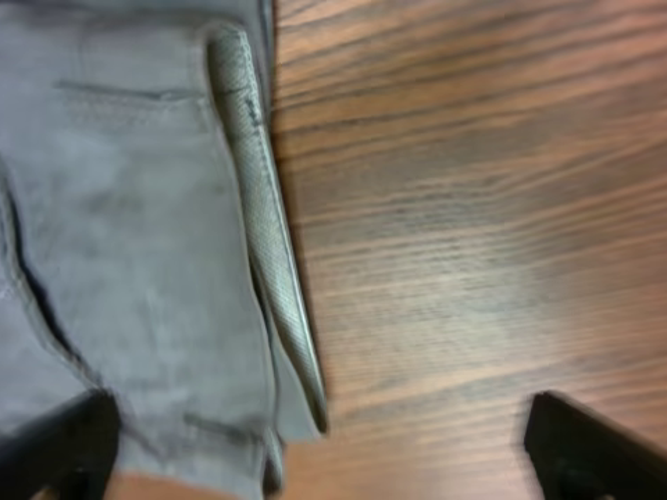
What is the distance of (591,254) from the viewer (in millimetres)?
176

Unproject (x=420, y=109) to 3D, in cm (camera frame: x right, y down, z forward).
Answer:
(3.1, -5.0, 16.0)

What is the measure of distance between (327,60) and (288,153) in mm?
37

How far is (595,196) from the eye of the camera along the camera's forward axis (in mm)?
165

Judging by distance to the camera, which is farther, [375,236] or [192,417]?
[192,417]

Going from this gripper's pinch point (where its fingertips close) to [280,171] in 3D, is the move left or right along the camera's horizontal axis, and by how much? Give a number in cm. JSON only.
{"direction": "left", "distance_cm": 1.9}

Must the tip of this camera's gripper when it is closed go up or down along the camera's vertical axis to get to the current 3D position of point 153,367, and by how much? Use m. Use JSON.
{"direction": "down", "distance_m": 0.028}

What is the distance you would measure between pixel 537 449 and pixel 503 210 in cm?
10.2

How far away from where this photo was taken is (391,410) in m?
0.232

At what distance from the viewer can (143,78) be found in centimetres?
16.9

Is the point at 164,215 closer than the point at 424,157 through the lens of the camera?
No

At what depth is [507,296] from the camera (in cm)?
19.0

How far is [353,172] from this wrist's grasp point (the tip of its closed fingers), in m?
0.103

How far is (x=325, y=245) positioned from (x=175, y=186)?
6.8cm

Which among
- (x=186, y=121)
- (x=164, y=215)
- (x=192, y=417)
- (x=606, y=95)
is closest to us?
(x=606, y=95)

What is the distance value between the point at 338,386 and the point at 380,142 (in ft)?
0.417

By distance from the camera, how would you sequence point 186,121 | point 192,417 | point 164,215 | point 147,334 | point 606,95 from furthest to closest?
1. point 192,417
2. point 147,334
3. point 164,215
4. point 186,121
5. point 606,95

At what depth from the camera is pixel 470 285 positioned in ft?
0.625

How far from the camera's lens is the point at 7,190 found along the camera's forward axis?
20.4cm

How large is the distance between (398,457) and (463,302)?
108 mm

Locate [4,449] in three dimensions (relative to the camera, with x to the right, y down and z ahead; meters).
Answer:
(-0.048, 0.029, 0.065)

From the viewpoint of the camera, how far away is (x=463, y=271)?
0.188 meters

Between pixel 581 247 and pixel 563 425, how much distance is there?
114 millimetres

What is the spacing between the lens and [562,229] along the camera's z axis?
17.3 cm

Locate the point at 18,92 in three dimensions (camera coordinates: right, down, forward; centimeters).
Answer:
(-12.9, -6.5, 18.0)

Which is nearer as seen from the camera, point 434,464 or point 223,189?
point 223,189

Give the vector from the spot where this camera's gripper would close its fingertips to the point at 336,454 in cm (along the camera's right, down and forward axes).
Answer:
(0.4, 8.2, 16.0)
